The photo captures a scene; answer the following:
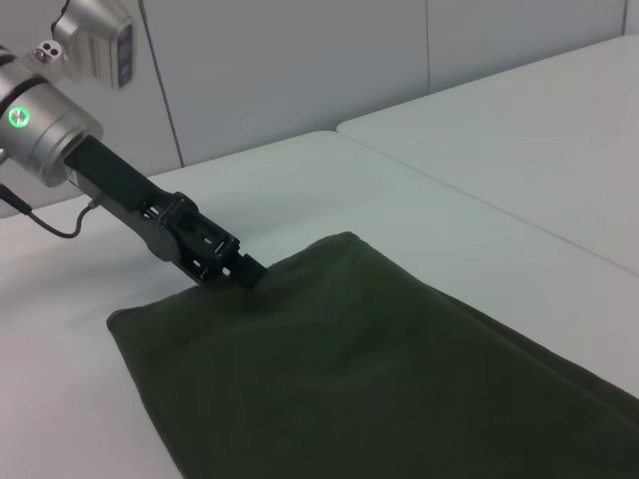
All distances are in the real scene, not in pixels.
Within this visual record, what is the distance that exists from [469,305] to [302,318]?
0.12 meters

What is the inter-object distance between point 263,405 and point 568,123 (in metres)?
0.54

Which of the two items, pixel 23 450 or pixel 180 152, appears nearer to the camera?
pixel 23 450

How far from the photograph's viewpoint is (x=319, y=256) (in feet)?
1.68

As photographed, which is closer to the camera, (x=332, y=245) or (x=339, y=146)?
(x=332, y=245)

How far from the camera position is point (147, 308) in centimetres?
48.0

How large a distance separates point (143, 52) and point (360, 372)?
1.606 ft

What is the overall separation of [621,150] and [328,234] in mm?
326

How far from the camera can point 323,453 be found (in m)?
0.33

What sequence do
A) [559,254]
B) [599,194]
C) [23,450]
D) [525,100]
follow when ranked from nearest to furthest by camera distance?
[23,450]
[559,254]
[599,194]
[525,100]

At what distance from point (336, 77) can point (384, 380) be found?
1.786 ft

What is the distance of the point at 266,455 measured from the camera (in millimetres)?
334

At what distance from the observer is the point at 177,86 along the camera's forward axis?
725 millimetres

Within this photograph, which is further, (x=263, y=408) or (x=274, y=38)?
(x=274, y=38)

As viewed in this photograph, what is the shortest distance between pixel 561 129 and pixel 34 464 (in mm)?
624

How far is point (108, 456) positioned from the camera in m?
0.35

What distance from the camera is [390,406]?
1.163ft

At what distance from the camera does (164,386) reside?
39.4cm

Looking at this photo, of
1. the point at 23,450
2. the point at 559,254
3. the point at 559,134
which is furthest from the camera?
the point at 559,134

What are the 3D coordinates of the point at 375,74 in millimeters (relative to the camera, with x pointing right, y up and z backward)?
(71, 233, -849)

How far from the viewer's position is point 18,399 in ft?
1.34

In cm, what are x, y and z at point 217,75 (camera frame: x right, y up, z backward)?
(-13.2, 20.2, -74.1)

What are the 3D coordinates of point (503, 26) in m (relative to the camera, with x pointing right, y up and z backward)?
(0.268, 0.322, -0.915)
